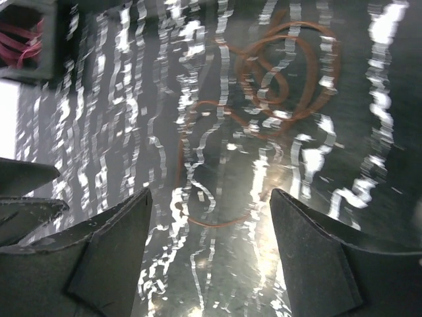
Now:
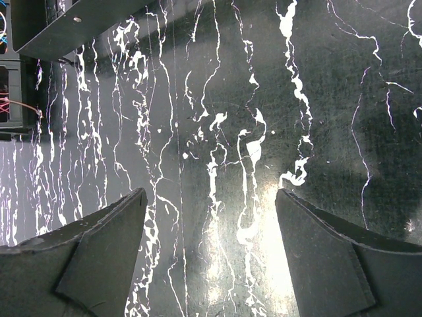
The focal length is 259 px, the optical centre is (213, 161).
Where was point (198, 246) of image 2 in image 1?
[230, 240]
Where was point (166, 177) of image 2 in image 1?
[206, 164]
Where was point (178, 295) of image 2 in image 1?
[199, 281]
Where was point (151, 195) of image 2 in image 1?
[184, 178]
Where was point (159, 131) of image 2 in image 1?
[205, 114]
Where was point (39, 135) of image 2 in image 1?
[67, 88]
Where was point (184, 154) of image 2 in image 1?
[229, 144]
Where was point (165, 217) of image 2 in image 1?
[198, 204]
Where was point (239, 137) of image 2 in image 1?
[298, 141]
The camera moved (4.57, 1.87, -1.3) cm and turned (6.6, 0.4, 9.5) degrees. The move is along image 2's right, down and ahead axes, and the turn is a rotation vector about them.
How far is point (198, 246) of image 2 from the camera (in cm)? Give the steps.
Match in image 1: (230, 240)
Lens distortion: small
Corrected for the turn = (230, 240) rotated by (-6.6, -0.4, -9.5) degrees = (245, 270)
Parallax in x = 245 - 198 = 47 px
Pixels from centre = 245 - 213 = 32 px
Depth = (focal length * move right - pixels from centre * move ahead) / parallax = (259 * 4.57 - 32 * (-1.3)) / 47 = (1183.63 - (-41.6)) / 47 = 1225.23 / 47 = 26.1 cm
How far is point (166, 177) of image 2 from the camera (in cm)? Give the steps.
Match in image 1: (206, 164)
Lens distortion: small
Corrected for the turn = (206, 164) rotated by (-6.6, -0.4, -9.5) degrees = (207, 195)
Parallax in x = 207 - 166 = 41 px
Pixels from centre = 207 - 213 = -6 px
Depth = (focal length * move right - pixels from centre * move ahead) / parallax = (259 * 4.57 - (-6) * (-1.3)) / 41 = (1183.63 - 7.8) / 41 = 1175.83 / 41 = 28.7 cm
